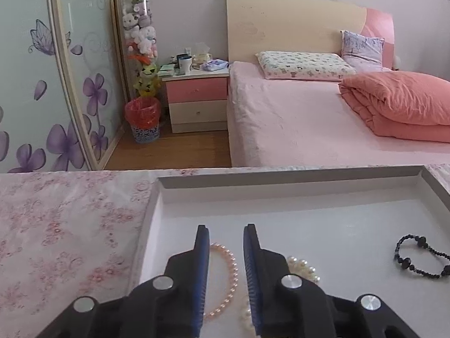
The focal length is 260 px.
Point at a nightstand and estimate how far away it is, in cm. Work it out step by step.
Pixel: (197, 95)
Edges: (195, 69), (199, 131)
Size in pixels = √((199 − 195)² + (131 − 69)²) = 62 px
Real size ≈ 46.7 cm
Distance from the camera = focal length × real size / size in pixels = 260 × 46.7 / 62 = 195.8 cm
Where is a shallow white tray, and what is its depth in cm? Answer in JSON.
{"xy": [343, 221], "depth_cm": 24.6}
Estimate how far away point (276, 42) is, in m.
1.859
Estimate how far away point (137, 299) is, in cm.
6.8
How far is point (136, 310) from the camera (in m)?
0.063
